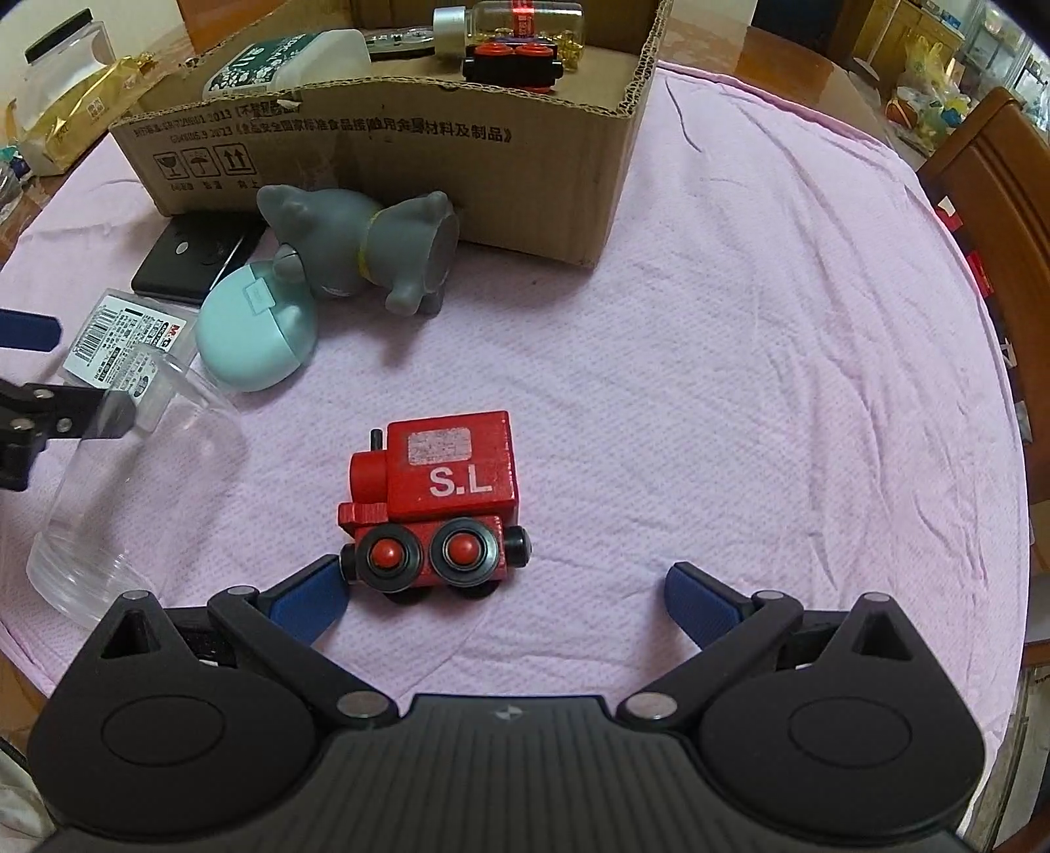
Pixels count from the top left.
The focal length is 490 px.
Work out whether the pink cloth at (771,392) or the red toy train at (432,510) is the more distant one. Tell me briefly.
The pink cloth is the farther one.

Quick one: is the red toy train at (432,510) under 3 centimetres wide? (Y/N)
N.

